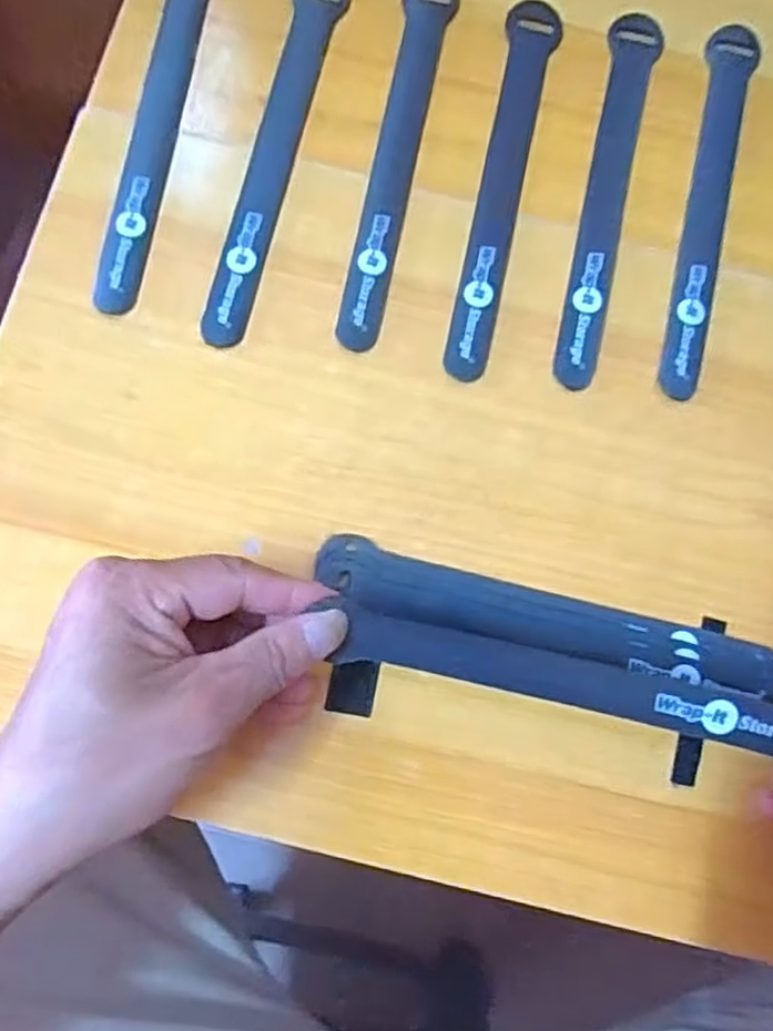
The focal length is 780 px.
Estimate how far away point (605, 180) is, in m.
0.368
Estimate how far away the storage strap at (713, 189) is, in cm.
37.2
